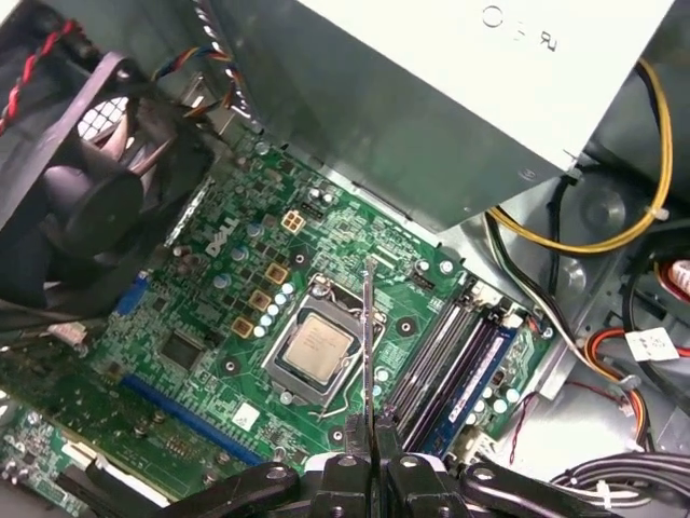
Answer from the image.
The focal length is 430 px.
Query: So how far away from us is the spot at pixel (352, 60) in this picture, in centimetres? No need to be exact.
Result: That's 13 centimetres.
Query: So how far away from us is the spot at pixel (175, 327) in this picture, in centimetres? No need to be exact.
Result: That's 25 centimetres.
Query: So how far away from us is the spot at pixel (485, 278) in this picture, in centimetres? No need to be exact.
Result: That's 27 centimetres.
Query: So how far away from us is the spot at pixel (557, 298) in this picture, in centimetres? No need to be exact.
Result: That's 27 centimetres.
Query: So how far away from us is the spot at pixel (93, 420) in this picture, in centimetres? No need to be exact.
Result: That's 19 centimetres.
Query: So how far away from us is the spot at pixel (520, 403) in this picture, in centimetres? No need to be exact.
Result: That's 26 centimetres.
